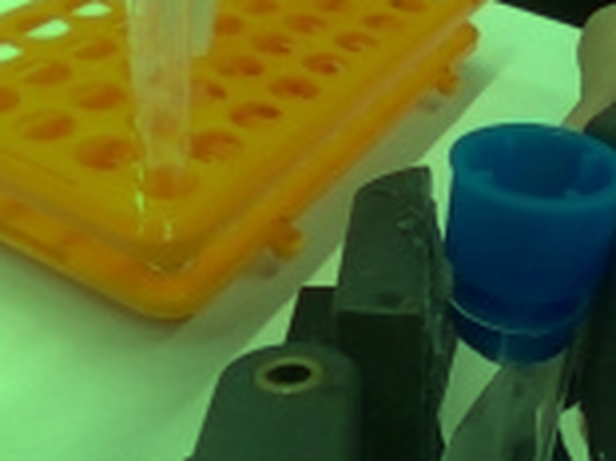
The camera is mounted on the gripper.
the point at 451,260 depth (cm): 9
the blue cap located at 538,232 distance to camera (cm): 8
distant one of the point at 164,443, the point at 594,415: point at 164,443
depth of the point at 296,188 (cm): 29
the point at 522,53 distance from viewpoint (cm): 44
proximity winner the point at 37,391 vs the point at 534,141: point at 534,141
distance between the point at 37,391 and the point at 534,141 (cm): 20
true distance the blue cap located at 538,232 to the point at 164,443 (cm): 18
